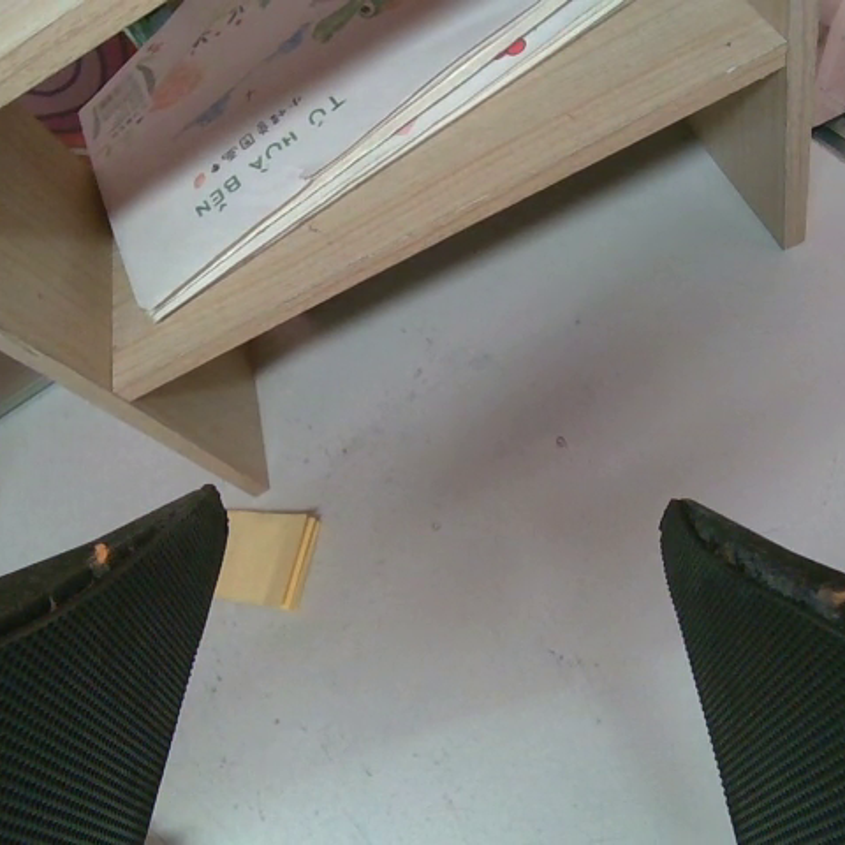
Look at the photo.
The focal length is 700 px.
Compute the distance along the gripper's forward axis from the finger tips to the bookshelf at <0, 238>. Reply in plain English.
To be level with the bookshelf at <0, 238>, the gripper must still advance 0.160 m.
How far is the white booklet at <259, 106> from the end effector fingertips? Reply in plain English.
The gap between the jaw tips and the white booklet at <259, 106> is about 0.260 m.
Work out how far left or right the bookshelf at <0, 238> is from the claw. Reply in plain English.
The horizontal offset in the image from the tool tip to the bookshelf at <0, 238> is 0.186 m left.
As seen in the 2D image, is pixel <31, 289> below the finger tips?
No.
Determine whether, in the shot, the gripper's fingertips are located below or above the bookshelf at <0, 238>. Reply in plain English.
The gripper's fingertips appear below the bookshelf at <0, 238> in the shot.
